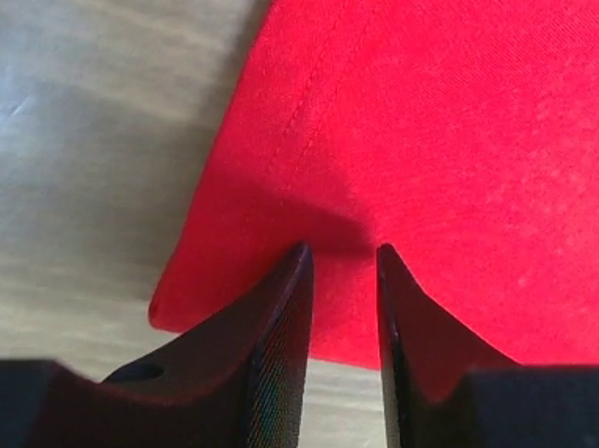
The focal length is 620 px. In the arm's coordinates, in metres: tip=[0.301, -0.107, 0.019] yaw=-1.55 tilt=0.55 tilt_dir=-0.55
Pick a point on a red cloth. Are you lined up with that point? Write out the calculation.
Red cloth: at (555, 63)
Where the gripper would land: (335, 249)
Offset right in the image ≈ 0.059 m
Offset up in the image ≈ 0.042 m
Image right, in the arm's axes = (cos(yaw), sin(yaw)) = (cos(-1.55), sin(-1.55)) = (0.021, -1.000)
Image up, in the arm's axes = (-sin(yaw), cos(yaw)) = (1.000, 0.021)
Move = offset right · image right + offset up · image up = 0.059 · (0.021, -1.000) + 0.042 · (1.000, 0.021) = (0.043, -0.058) m
Goal = tip + move = (0.301, -0.107) + (0.043, -0.058) = (0.344, -0.165) m
Distance to move = √(0.043² + (-0.058)²) = 0.072 m
Lined up (within 0.02 m)? 0.072 ≥ 0.02, so no
